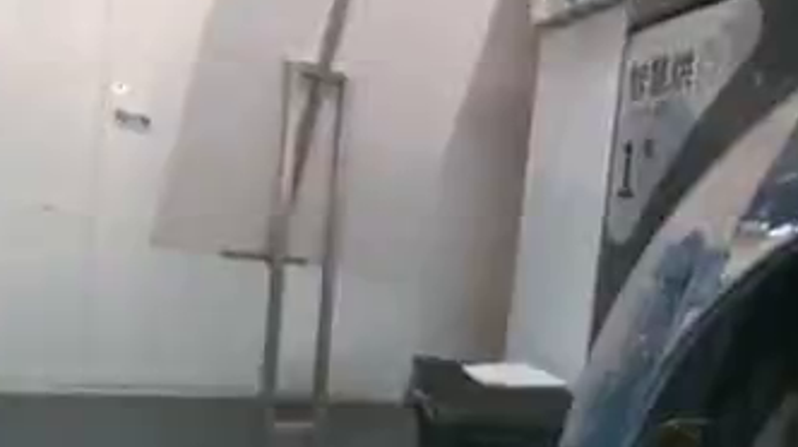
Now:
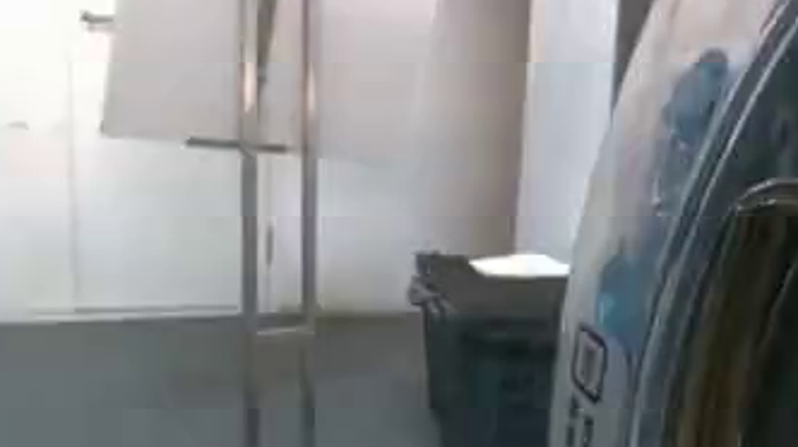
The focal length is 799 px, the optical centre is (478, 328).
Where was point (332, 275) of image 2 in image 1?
[338, 369]
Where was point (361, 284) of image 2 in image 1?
[359, 374]
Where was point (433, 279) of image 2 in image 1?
[429, 383]
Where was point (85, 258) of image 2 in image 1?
[97, 335]
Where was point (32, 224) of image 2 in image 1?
[50, 301]
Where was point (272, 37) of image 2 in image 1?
[306, 168]
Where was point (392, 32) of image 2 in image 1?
[409, 165]
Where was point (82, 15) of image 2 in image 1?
[116, 112]
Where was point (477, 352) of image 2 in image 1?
out of view
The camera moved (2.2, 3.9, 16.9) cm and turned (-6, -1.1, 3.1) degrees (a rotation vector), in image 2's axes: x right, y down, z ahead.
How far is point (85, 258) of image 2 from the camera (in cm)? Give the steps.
In image 1: (97, 335)
Lens distortion: small
Corrected for the turn = (97, 335) rotated by (6, 1.1, -3.1) degrees = (113, 272)
Parallax in x = 113 - 85 = 28 px
Pixels from centre = 113 - 478 = -365 px
Depth = (focal length · move right - pixels from centre · move ahead) / parallax = (799 · 2.2 - (-365) · 16.9) / 28 = (1757.8 - (-6168.5)) / 28 = 7926.3 / 28 = 283.1 cm
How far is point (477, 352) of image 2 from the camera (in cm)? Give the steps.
In image 1: out of view, so can't triangulate
Depth by eye ≈ 146.7 cm
